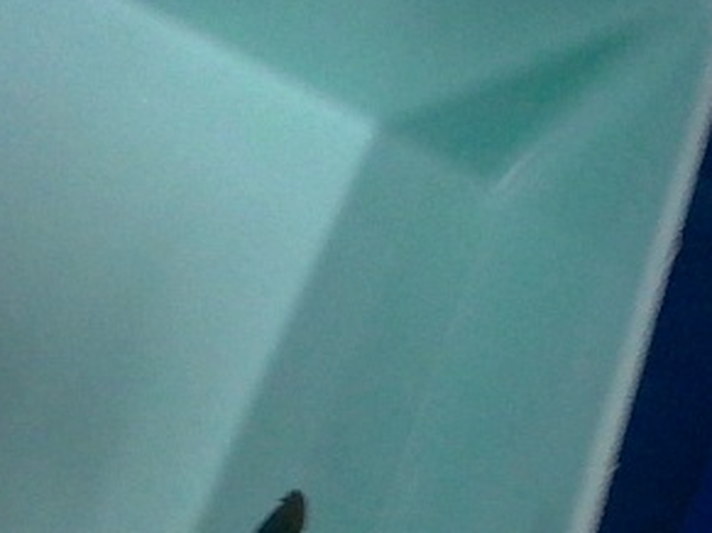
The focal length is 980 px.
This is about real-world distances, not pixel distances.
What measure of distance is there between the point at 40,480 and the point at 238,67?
0.119m

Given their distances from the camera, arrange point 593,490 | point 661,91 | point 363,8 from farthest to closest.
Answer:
point 363,8 > point 661,91 > point 593,490

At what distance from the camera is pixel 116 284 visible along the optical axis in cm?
25.1

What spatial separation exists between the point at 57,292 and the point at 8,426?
35 millimetres

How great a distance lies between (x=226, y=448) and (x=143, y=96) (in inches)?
3.75

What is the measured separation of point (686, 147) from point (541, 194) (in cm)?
5.4

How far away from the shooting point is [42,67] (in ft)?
0.860

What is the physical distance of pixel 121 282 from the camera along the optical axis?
25.1 cm

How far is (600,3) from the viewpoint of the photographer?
0.600ft

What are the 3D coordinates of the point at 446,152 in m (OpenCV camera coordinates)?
(0.024, -0.030, 0.264)

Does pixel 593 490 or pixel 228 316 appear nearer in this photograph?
pixel 593 490

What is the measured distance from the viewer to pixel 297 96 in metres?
0.271

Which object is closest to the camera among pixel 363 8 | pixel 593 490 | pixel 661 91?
pixel 593 490

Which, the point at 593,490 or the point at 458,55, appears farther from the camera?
the point at 458,55

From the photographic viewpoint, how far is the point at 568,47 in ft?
0.648

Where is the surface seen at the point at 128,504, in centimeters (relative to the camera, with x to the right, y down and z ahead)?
(-5.5, 5.8, 23.7)

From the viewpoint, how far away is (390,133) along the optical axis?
0.271m

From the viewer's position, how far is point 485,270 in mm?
221

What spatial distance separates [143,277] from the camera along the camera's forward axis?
25.2 centimetres

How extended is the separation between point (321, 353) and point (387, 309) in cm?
2.1

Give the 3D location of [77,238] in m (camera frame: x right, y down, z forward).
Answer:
(-0.070, -0.007, 0.252)

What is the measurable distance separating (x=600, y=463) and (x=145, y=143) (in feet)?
0.534

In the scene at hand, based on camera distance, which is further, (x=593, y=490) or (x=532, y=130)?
(x=532, y=130)
